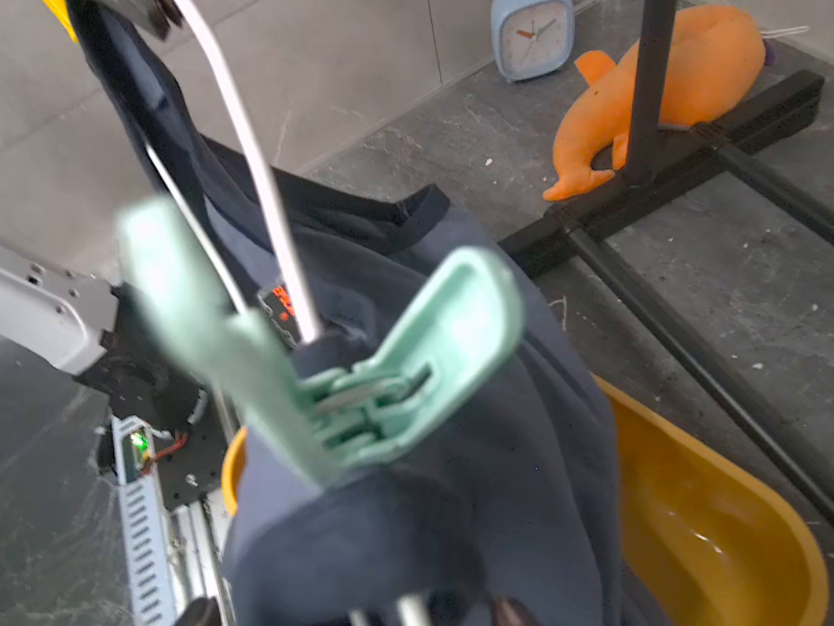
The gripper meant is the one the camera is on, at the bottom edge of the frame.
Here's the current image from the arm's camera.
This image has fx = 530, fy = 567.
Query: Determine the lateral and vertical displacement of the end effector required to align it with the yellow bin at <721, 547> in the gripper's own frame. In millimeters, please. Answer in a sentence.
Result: To center the yellow bin at <721, 547> on the tool axis, the gripper moves 235 mm to the right and 191 mm down.
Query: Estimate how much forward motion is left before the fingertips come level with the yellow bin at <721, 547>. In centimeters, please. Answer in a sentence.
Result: In the pointing direction, the distance still to close between the jaws and the yellow bin at <721, 547> is 18.8 cm.
